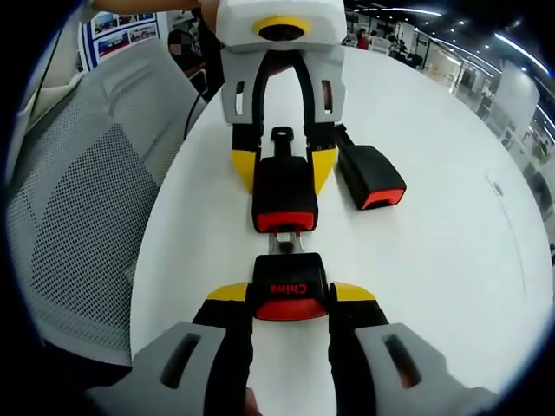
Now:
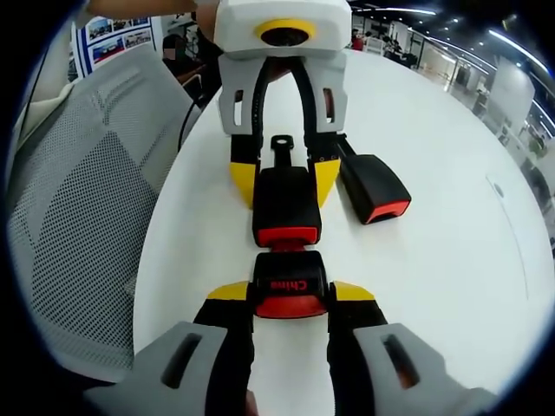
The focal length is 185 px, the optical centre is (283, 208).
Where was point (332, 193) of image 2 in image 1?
[329, 180]
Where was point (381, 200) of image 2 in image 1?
[377, 187]
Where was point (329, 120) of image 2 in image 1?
[327, 111]
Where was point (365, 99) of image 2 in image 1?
[366, 95]
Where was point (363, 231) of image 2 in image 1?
[359, 217]
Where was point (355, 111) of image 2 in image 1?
[355, 106]
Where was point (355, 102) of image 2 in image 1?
[356, 98]
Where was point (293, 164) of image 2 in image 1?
[292, 154]
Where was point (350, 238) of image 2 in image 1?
[346, 224]
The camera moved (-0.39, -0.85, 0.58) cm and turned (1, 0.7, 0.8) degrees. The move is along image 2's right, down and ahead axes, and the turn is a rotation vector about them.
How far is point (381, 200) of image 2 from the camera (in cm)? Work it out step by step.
Same point in image 1: (377, 187)
Lens distortion: too large to triangulate
Depth by eye ≈ 14.0 cm
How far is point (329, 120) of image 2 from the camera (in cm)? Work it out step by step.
Same point in image 1: (327, 111)
Lens distortion: too large to triangulate
Depth by eye ≈ 12.5 cm
